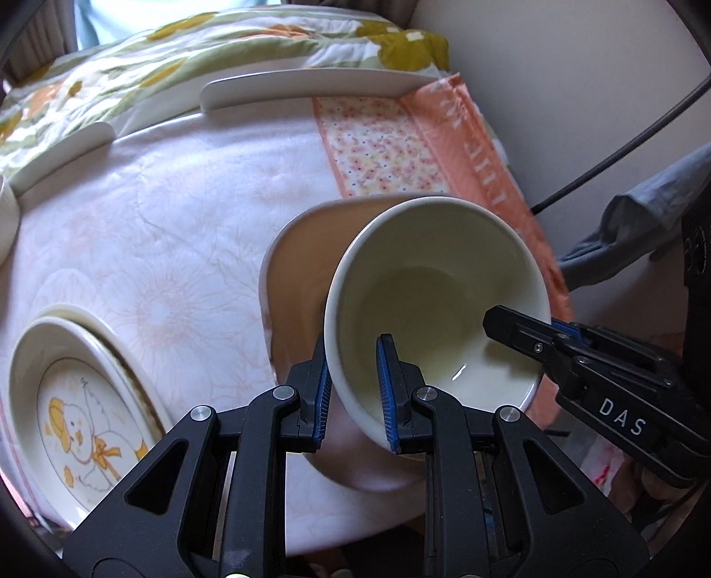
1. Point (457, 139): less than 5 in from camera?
No
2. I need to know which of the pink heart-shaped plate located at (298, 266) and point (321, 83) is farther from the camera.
Point (321, 83)
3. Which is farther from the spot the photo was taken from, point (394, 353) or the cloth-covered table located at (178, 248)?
The cloth-covered table located at (178, 248)
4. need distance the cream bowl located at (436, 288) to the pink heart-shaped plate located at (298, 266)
3.2 in
